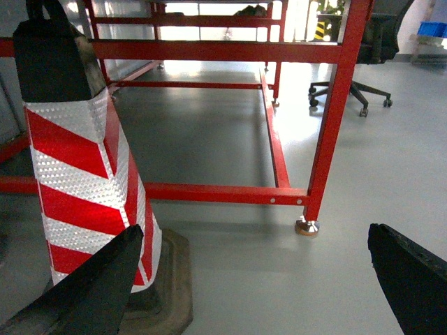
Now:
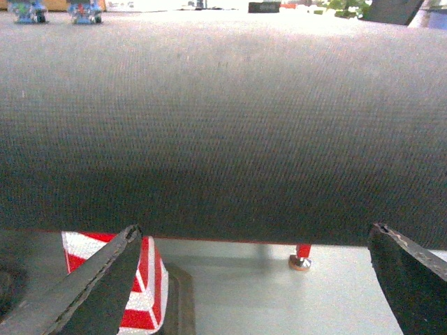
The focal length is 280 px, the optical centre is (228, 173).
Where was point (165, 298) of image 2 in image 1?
[158, 254]
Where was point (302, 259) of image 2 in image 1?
[309, 223]
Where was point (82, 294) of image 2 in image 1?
on the gripper
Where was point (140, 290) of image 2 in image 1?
hidden
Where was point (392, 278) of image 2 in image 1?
on the gripper
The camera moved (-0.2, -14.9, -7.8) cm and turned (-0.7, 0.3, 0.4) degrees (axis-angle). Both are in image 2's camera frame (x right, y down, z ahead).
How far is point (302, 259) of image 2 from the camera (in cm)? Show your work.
Match in image 1: (309, 223)
Lens distortion: small
With the camera's turn undone = (309, 223) rotated by (0.7, -0.3, -0.4) degrees = (308, 219)
Parallax in y = 219 − 259 = -40 px
Pixels from centre = 219 − 173 = 46 px
Depth = (focal length × move down − pixels from centre × move ahead) ÷ parallax = (280 × (-14.9) − 46 × (-7.8)) ÷ (-40) = (-4172 − (-358.8)) ÷ (-40) = -3813.2 ÷ (-40) = 95.3 cm
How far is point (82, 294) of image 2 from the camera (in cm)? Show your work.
Match in image 1: it moves with the camera, so can't triangulate
Depth by eye ≈ 6.6 cm
